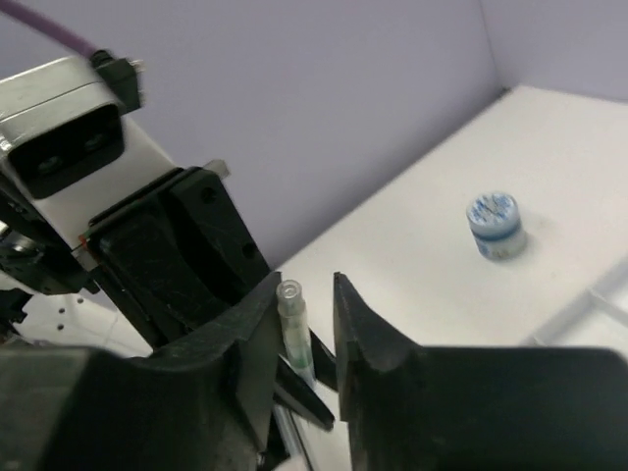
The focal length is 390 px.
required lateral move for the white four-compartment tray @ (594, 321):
right
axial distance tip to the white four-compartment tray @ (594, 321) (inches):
4.5
